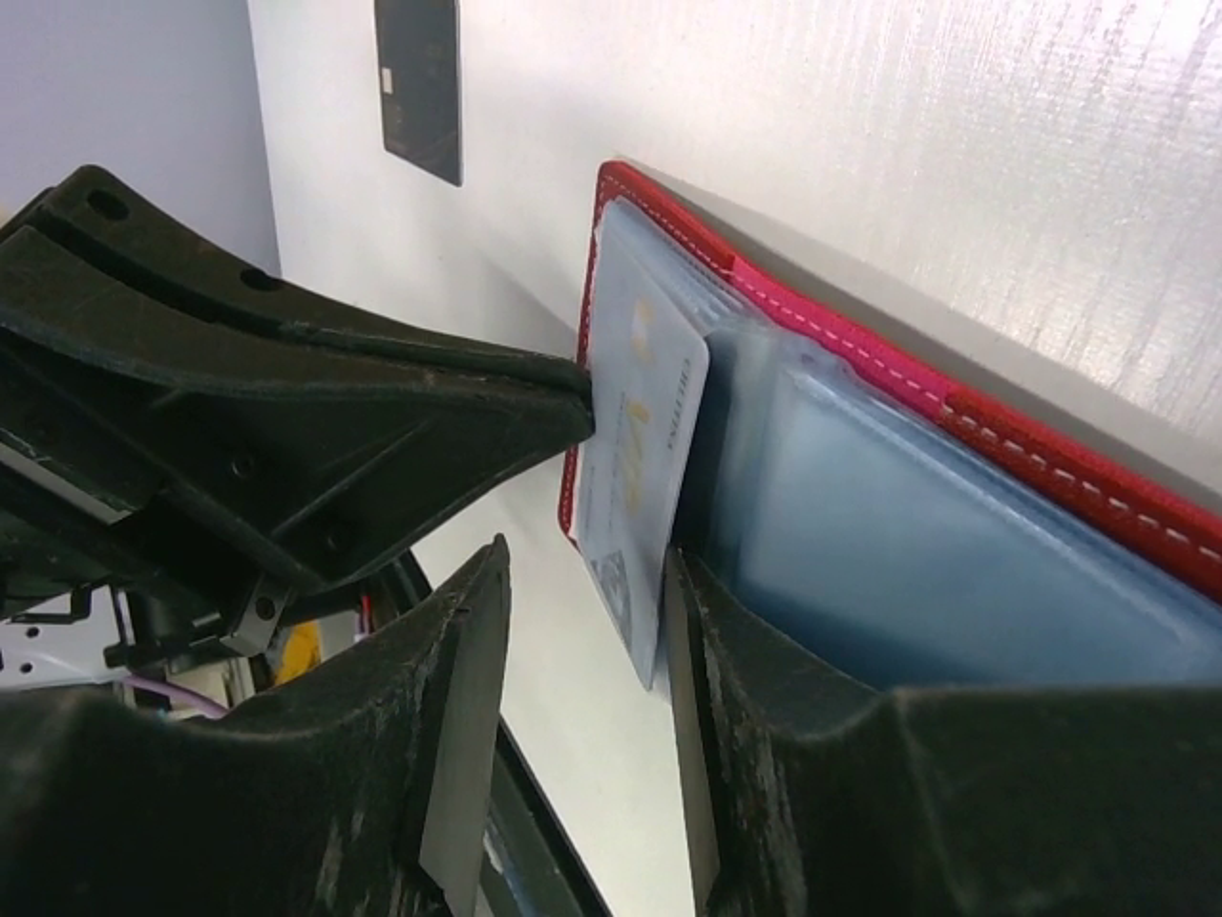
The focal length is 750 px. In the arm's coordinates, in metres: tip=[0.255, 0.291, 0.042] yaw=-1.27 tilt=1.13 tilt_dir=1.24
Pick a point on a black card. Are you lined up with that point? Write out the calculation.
Black card: pixel (421, 77)
Spot straight below the gripper: (648, 546)
Gap right in the image ≈ -0.152 m
Gap up in the image ≈ 0.113 m
Image right, in the arm's axes = (cos(yaw), sin(yaw)) = (cos(-1.27), sin(-1.27)) = (0.296, -0.955)
Image up, in the arm's axes = (-sin(yaw), cos(yaw)) = (0.955, 0.296)
Move = gap right · image right + gap up · image up = -0.152 · (0.296, -0.955) + 0.113 · (0.955, 0.296) = (0.063, 0.179) m
New position = tip + move = (0.255, 0.291) + (0.063, 0.179) = (0.318, 0.470) m
Distance to move = √(0.063² + 0.179²) = 0.190 m
Lined up (within 0.02 m)? 0.190 ≥ 0.02, so no
